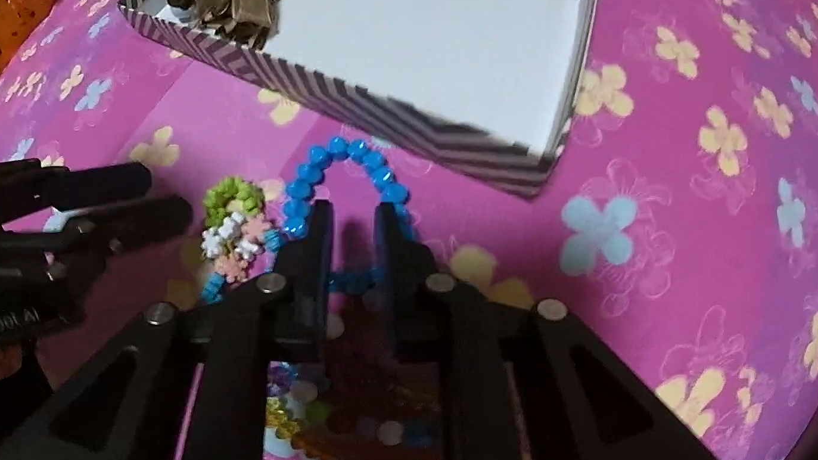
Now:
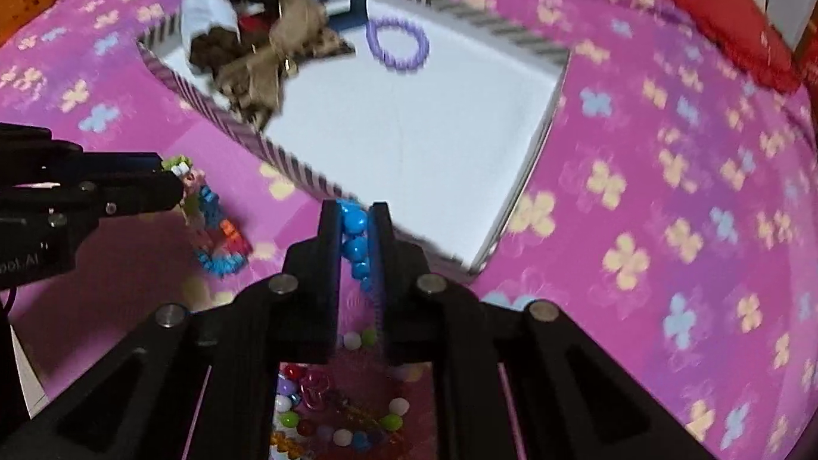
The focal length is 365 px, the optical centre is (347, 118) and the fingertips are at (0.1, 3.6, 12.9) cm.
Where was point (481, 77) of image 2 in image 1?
out of view
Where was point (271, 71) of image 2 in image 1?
out of view
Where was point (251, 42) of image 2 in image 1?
out of view
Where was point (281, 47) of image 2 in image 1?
out of view
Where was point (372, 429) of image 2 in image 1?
[432, 419]
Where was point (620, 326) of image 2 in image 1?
[732, 222]
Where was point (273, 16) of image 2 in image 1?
out of view
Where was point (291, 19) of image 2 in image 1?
out of view
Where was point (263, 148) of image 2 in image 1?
[259, 63]
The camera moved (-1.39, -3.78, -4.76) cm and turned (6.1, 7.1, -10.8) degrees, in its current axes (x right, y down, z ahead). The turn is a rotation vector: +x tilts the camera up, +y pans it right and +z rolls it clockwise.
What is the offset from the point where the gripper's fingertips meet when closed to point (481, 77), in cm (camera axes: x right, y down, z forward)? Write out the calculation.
Match in image 1: out of view, so can't triangulate
Depth by eye ≈ 30.1 cm
Right of the camera ≈ 11.6 cm
Down from the camera ≈ -3.5 cm
Offset = (right, down, depth) − fingertips = (11.6, -3.5, 30.1) − (0.1, 3.6, 12.9) = (11.5, -7.1, 17.2) cm
Between the fingers? no
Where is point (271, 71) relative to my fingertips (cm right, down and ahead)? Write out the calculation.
Match in image 1: out of view, so can't triangulate
Depth by eye ≈ 27.2 cm
Right of the camera ≈ -5.8 cm
Down from the camera ≈ -3.6 cm
Offset = (right, down, depth) − fingertips = (-5.8, -3.6, 27.2) − (0.1, 3.6, 12.9) = (-5.9, -7.2, 14.3) cm
Between the fingers? no
